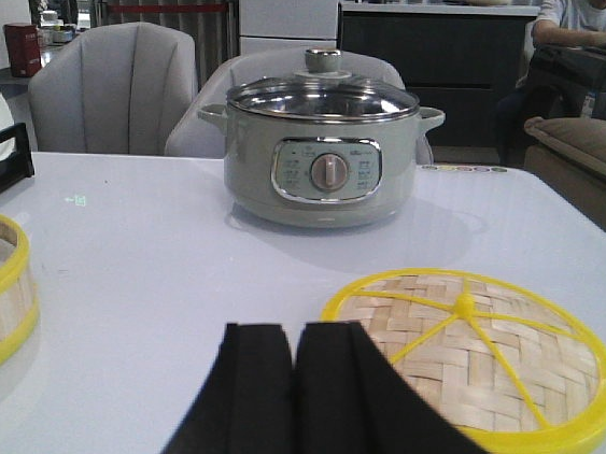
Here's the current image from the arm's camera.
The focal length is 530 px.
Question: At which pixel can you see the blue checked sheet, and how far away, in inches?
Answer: There isn't a blue checked sheet in this view.

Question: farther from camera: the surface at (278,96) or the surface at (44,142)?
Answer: My answer is the surface at (44,142).

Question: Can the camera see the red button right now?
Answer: no

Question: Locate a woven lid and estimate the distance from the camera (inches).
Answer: (485,366), 14.4 inches

